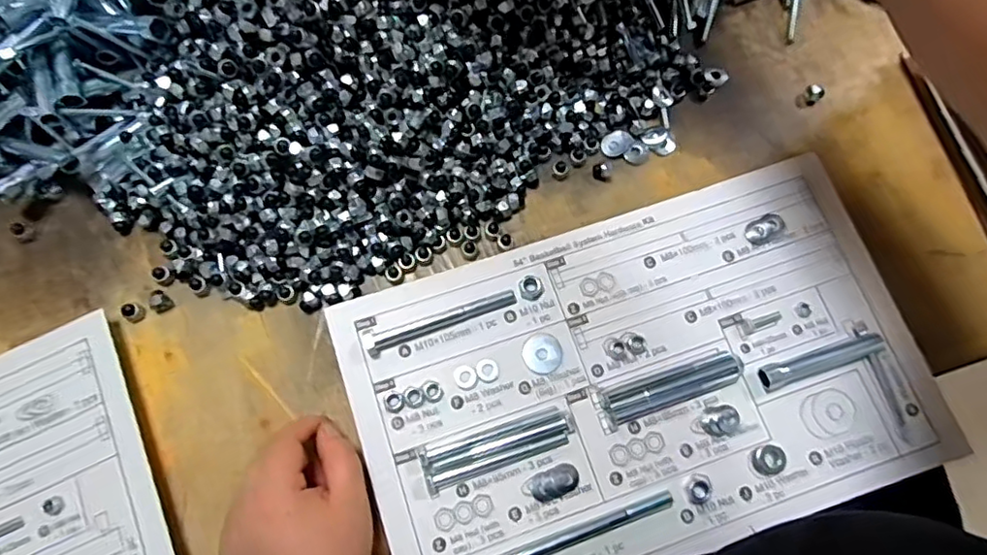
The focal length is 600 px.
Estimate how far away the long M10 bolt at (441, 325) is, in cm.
43.3
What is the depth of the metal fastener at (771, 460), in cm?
41.1
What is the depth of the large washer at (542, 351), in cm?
43.0
